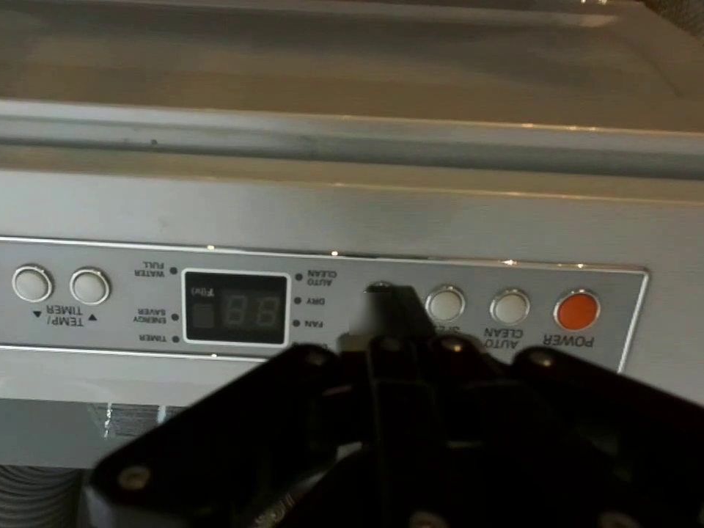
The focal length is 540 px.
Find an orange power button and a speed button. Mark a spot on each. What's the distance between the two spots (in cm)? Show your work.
Orange power button: pixel (577, 311), depth ≈ 21.2 cm
Speed button: pixel (446, 303), depth ≈ 21.3 cm
Offset across the image ≈ 5.1 cm
Depth offset = 21.3 − 21.2 = 0.1 cm
Total distance = √(offset across the image² + depth offset²) = √(5.1² + 0.1²) = 5.1 cm
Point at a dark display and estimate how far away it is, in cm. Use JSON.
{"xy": [235, 307], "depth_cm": 21.4}
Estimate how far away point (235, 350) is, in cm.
22.1
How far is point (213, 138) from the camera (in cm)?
20.5
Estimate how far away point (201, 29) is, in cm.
26.1
